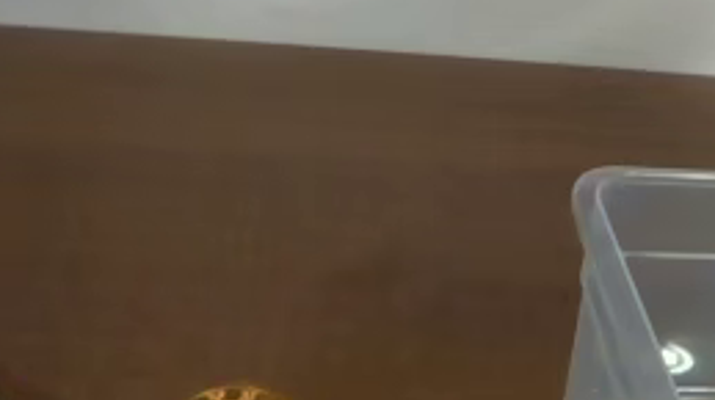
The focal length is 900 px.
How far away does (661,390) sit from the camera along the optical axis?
21.8 cm

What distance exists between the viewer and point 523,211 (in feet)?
1.51

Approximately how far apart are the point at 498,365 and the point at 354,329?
6.1cm

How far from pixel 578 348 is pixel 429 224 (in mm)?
159

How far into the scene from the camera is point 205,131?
0.52 m

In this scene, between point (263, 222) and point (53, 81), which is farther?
point (53, 81)

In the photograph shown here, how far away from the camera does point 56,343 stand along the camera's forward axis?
36.4cm

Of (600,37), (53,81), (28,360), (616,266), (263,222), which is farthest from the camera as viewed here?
(600,37)

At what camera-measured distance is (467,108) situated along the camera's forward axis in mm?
560

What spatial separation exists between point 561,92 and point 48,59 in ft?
1.08

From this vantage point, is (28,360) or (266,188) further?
(266,188)

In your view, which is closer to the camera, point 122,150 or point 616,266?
point 616,266

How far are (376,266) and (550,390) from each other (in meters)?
0.10

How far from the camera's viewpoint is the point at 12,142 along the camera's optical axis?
0.50 meters

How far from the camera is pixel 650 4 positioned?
603 millimetres

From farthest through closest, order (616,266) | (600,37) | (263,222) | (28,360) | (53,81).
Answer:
(600,37) → (53,81) → (263,222) → (28,360) → (616,266)

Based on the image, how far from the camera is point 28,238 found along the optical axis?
422mm

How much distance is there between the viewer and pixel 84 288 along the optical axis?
1.293ft

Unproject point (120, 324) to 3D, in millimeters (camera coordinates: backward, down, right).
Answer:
(-375, 49, -93)

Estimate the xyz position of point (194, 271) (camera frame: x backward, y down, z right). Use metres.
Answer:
(-0.407, 0.031, -0.070)

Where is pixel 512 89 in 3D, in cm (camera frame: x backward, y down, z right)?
(-58.8, -7.4, 10.4)

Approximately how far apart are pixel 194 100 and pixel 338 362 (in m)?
0.24

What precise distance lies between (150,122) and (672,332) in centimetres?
31.6
